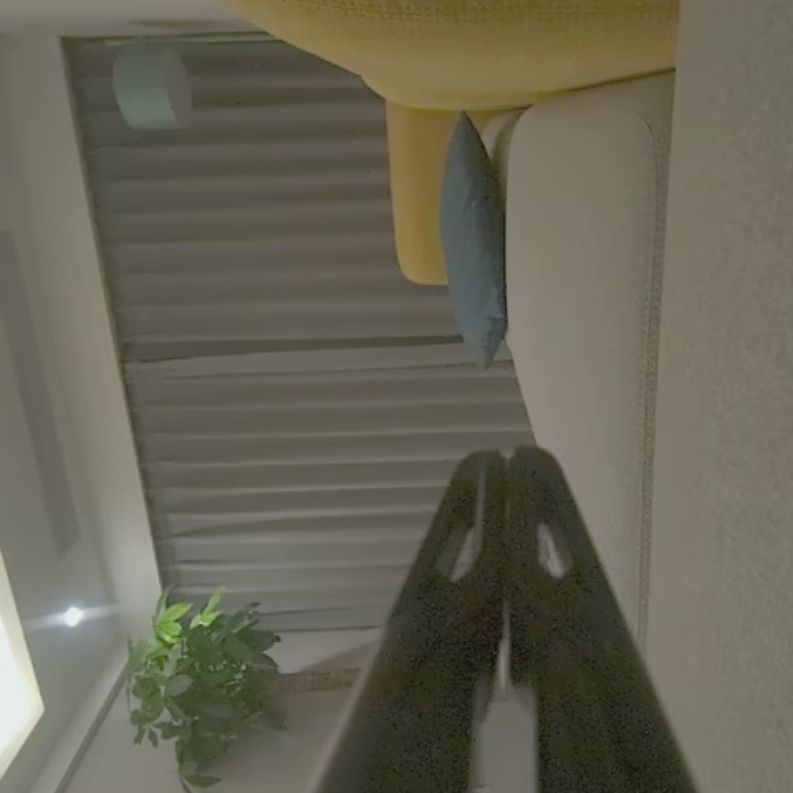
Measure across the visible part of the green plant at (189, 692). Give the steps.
Physical size ≈ 69.8 cm
Edges: (134, 740), (262, 630)
Size in the image = sqrt((262 - 134)^2 + (740 - 630)^2) = 169 px
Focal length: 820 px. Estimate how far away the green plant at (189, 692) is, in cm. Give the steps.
Depth = focal length * physical size / size in the image = 820 * 69.8 / 169 = 338.7 cm
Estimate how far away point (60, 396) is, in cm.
386.4
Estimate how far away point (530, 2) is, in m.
0.522
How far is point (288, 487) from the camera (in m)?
4.172
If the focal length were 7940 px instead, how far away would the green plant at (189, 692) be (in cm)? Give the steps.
Depth = focal length * physical size / size in the image = 7940 * 69.8 / 169 = 3279.4 cm
